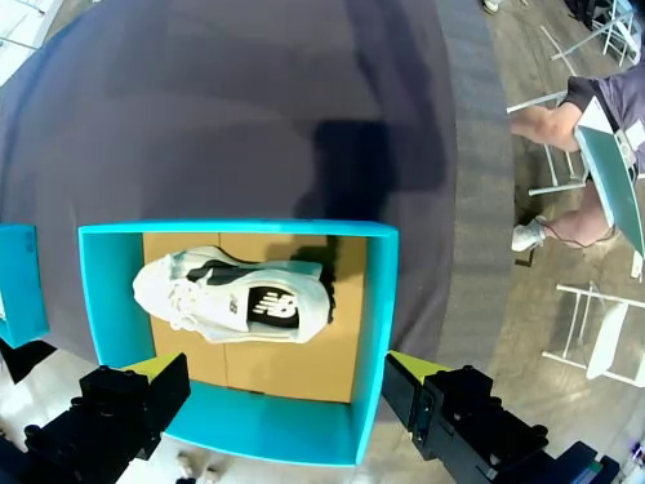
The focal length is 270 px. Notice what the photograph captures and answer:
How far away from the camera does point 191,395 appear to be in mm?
363

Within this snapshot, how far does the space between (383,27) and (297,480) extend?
7.306ft

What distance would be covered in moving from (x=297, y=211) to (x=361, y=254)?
10.6cm

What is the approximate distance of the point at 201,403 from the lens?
351mm

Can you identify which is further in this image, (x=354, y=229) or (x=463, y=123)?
(x=463, y=123)

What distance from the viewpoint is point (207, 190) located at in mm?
371

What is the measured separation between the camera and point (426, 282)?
0.373m

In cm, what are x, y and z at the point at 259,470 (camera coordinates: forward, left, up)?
(133.7, 36.6, -155.1)

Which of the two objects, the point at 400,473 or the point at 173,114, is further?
the point at 400,473

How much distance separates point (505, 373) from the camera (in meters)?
1.145

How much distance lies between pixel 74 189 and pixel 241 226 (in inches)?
18.37

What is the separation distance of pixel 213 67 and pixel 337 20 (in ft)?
0.715

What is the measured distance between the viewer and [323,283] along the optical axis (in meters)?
0.358

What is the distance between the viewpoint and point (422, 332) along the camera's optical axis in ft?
1.247

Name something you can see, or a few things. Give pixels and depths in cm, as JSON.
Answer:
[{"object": "white shoe", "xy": [231, 298], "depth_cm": 28.6}]

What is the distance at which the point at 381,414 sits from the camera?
39.4cm

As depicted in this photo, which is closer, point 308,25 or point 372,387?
point 372,387

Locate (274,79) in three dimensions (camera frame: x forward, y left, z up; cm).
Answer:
(35.2, 6.5, 24.4)
